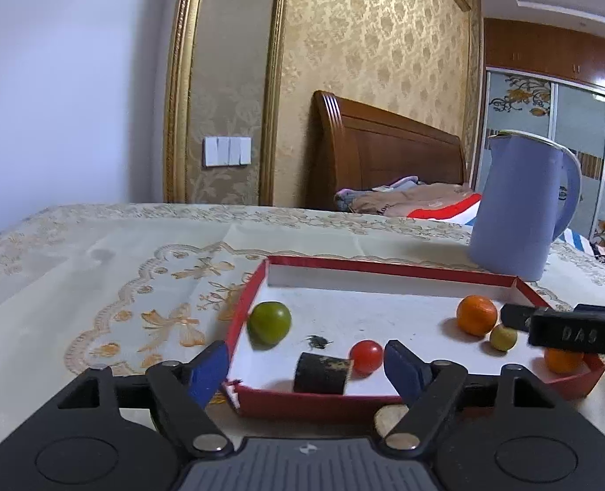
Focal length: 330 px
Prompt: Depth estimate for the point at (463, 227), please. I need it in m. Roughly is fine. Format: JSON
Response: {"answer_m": 0.71}

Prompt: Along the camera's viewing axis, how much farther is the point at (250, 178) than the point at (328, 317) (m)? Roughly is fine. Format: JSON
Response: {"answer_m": 0.79}

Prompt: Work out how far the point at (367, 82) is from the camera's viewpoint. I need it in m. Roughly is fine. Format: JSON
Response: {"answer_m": 1.47}

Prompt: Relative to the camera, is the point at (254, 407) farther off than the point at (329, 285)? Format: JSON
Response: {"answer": false}

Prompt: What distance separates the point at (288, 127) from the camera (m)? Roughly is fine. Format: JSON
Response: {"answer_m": 1.20}

